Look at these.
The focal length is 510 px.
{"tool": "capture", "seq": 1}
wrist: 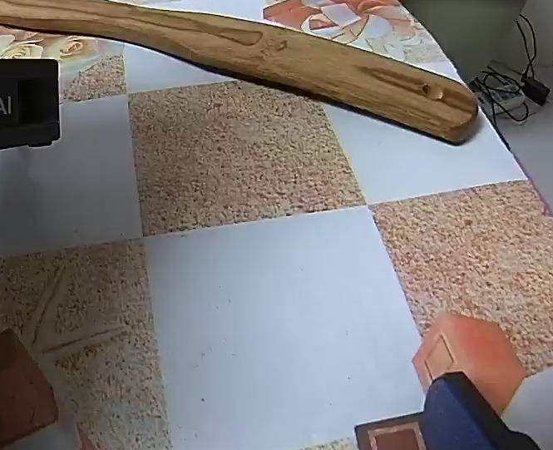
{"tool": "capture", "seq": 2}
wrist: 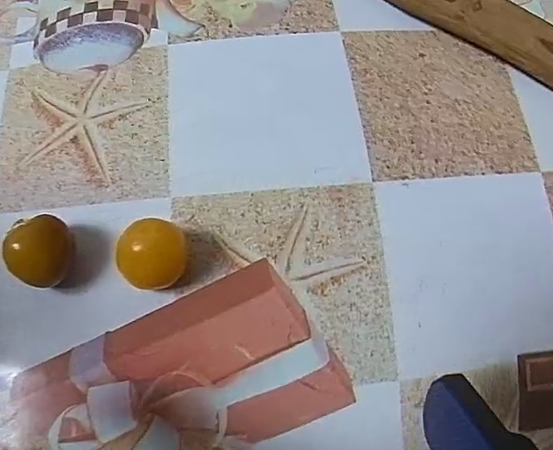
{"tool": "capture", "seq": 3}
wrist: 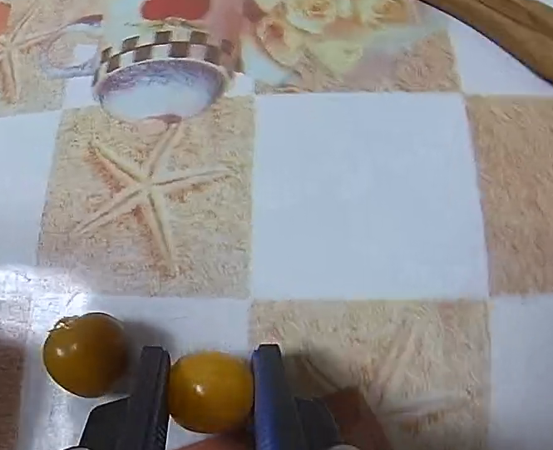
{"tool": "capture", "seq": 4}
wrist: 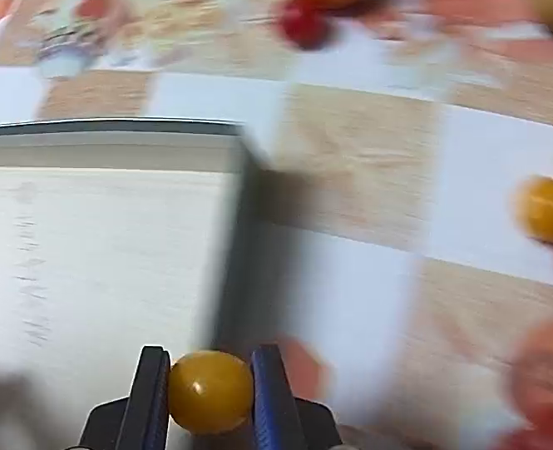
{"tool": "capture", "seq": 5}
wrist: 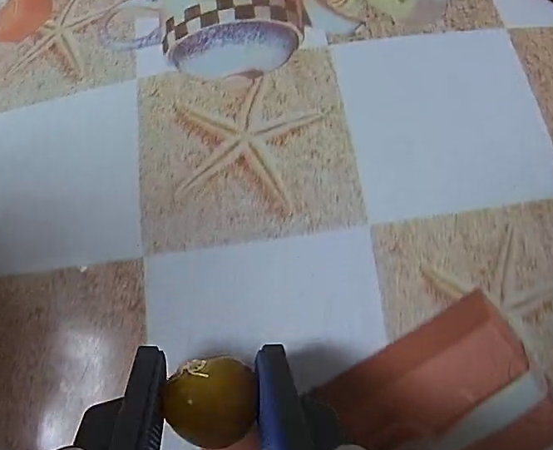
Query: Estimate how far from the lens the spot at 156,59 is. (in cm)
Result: 16.9 centimeters
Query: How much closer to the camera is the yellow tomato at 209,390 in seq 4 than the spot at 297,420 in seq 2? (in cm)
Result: 3.6 centimeters
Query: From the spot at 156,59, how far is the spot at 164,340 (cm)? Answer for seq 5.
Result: 9.6 centimeters
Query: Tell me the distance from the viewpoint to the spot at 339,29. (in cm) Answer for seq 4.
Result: 21.9 centimeters
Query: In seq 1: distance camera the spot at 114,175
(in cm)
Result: 14.9 centimeters
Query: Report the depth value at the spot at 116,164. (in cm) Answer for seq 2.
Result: 16.6 centimeters
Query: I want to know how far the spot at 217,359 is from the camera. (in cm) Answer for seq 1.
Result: 11.8 centimeters
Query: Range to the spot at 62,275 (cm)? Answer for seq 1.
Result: 12.7 centimeters
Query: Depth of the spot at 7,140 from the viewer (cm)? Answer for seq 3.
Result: 16.0 centimeters
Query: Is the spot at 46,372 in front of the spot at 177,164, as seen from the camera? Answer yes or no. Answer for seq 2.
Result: yes
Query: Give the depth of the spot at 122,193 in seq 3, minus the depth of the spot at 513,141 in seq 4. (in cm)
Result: -3.5 centimeters
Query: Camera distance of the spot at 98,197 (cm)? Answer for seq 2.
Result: 16.3 centimeters
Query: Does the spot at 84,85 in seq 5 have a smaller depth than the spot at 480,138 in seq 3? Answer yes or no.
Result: no
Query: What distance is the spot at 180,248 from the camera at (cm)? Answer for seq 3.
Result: 14.3 centimeters
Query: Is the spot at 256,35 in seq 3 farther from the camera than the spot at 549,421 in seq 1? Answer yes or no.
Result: yes
